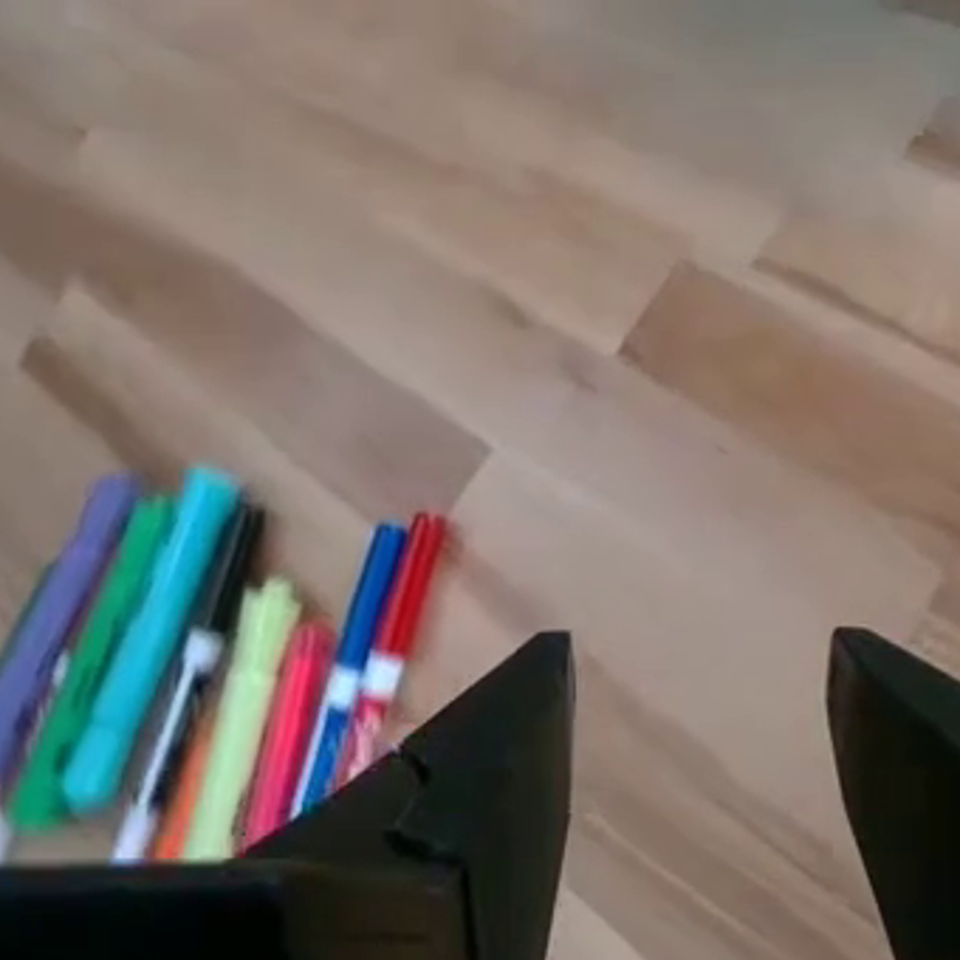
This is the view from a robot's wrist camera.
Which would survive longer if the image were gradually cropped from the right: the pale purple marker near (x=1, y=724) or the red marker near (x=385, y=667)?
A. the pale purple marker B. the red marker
A
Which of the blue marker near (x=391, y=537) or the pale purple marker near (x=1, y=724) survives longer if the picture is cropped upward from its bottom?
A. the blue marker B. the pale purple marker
A
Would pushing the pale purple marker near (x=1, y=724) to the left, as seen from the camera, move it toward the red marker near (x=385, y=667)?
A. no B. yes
A
